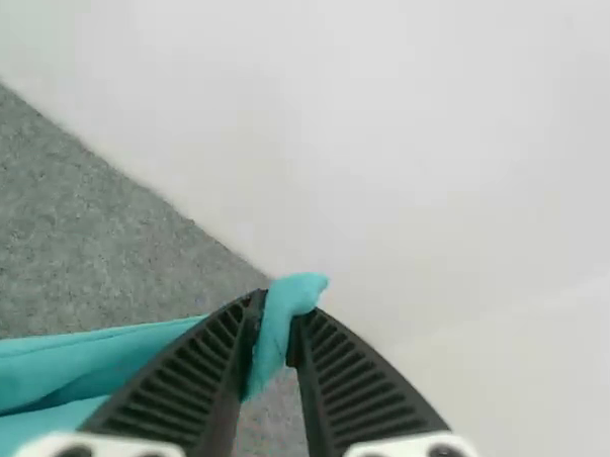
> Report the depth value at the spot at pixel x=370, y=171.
473 mm
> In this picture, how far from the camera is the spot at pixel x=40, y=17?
388 mm
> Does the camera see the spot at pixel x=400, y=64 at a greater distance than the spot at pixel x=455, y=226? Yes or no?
no
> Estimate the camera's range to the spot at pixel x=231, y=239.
550 mm
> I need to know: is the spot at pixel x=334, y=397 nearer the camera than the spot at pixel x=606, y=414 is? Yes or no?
yes
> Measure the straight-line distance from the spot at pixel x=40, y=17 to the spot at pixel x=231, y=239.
285 mm
